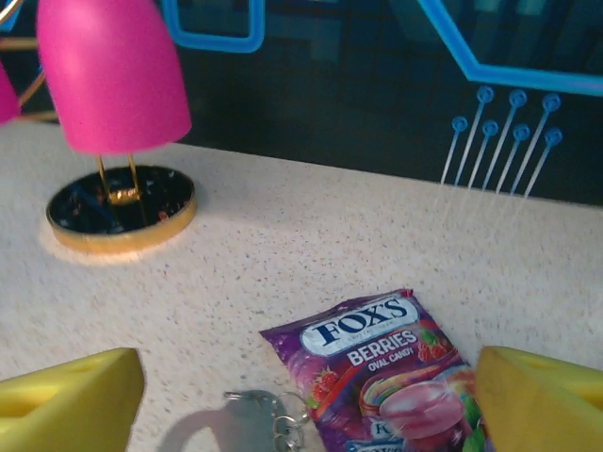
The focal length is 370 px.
Prompt: How much distance separates the camera from the spot at x=393, y=360? I need it in m.
Response: 0.249 m

Prompt: What's the depth of the spot at x=244, y=328 in this frame? I need it in m.
Response: 0.302 m

Prompt: Could you estimate how far the spot at x=161, y=250 is from the camera? I need it in m.
Response: 0.373 m

